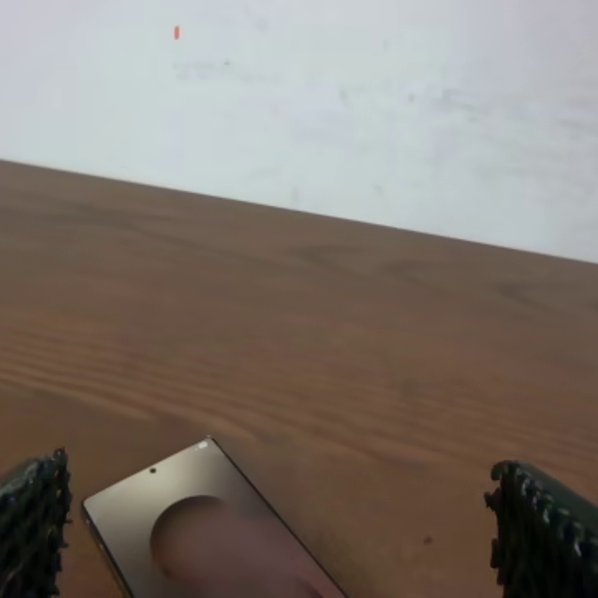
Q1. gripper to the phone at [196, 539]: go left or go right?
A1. left

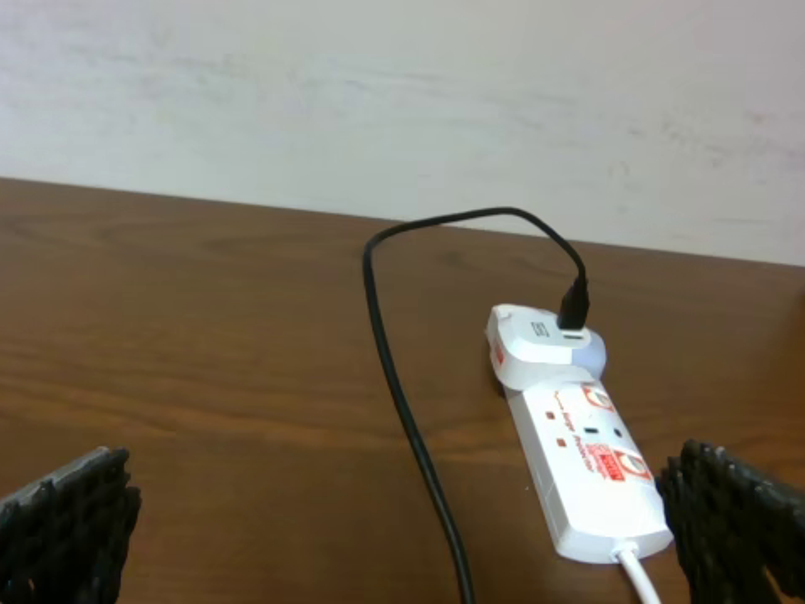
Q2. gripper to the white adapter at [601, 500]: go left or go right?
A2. right

